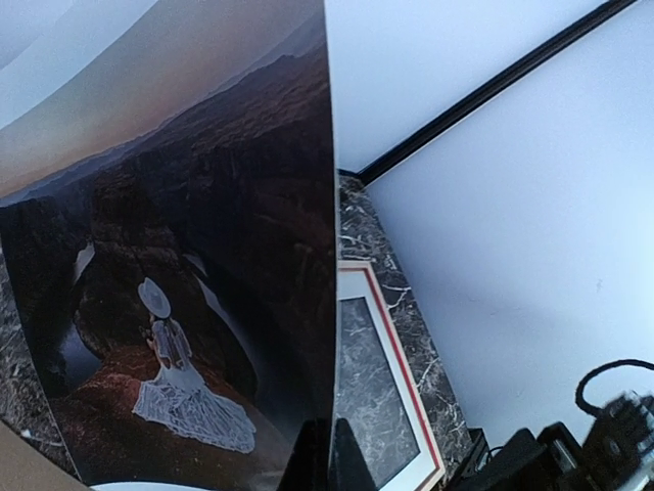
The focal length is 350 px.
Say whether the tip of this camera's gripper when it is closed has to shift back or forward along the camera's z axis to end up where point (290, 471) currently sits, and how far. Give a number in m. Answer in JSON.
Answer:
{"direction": "back", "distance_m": 0.028}

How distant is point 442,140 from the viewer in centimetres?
80.4

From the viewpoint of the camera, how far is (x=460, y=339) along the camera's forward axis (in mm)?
778

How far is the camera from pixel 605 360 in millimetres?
554

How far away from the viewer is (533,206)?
66.9cm

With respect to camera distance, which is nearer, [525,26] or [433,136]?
[525,26]

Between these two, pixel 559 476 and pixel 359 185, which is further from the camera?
pixel 359 185

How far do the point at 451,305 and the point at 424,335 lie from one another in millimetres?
117

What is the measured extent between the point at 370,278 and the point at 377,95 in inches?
13.77

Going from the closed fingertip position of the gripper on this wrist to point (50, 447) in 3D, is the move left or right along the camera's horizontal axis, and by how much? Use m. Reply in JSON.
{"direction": "left", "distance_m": 0.228}

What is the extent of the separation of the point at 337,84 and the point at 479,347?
64.8 cm

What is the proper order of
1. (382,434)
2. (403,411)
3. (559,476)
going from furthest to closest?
1. (403,411)
2. (382,434)
3. (559,476)

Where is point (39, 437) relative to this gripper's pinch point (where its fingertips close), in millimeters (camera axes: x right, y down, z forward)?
(-237, 106, 106)

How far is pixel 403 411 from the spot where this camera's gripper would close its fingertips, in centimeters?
53.9

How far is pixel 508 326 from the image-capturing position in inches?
27.75

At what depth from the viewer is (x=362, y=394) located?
0.508m

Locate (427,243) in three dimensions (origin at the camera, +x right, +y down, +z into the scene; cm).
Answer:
(26.9, -0.7, 83.7)

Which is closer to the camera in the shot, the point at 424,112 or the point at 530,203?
the point at 530,203

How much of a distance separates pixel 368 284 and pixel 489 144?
44.1cm

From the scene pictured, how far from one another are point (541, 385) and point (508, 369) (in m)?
0.090

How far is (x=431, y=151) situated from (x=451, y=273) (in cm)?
30.4

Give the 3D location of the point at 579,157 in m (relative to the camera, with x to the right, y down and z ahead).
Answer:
(0.564, -0.193, 0.593)

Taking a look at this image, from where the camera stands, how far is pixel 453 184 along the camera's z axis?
0.792 m

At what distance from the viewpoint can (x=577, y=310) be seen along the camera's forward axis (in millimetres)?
603

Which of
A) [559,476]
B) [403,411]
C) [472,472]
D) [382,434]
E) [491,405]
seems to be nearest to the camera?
[559,476]

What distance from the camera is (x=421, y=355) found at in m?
0.684

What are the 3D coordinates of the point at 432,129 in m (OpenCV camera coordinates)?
(0.280, -0.286, 0.796)
